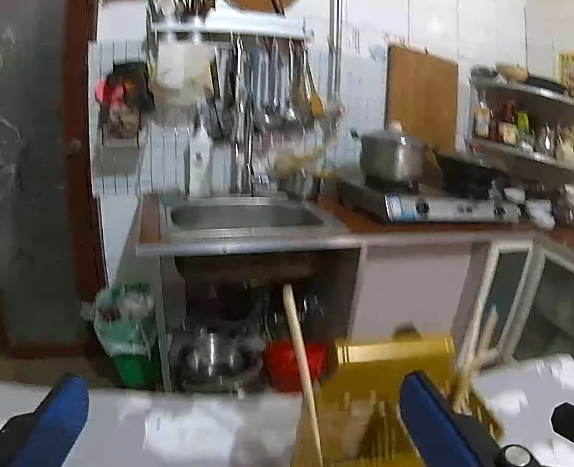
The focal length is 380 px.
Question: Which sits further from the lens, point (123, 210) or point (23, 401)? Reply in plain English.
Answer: Seen from the camera, of point (23, 401) and point (123, 210) the further one is point (123, 210).

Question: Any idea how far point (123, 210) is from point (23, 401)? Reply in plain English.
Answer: Between point (123, 210) and point (23, 401), the distance is 3.6 feet.

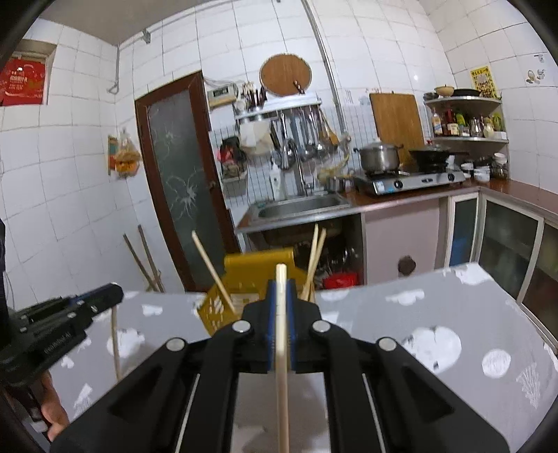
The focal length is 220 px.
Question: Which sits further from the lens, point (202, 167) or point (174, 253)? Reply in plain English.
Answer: Seen from the camera, of point (174, 253) and point (202, 167) the further one is point (174, 253).

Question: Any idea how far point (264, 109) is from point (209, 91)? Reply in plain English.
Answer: Between point (264, 109) and point (209, 91), the distance is 1.5 feet.

